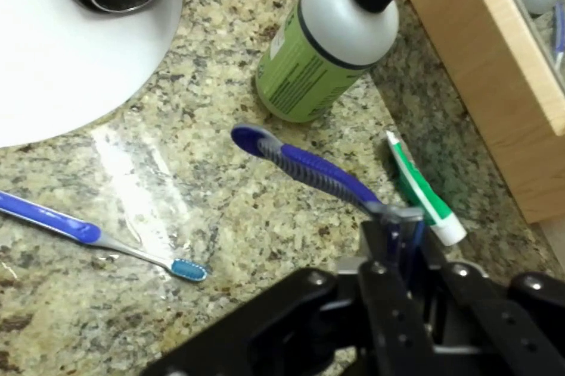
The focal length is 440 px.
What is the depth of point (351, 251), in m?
0.378
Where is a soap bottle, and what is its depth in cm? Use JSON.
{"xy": [337, 32], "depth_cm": 27.0}
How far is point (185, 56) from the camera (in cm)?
34.8
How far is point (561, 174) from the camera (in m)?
0.327
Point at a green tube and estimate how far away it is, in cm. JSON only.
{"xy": [443, 221], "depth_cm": 41.1}
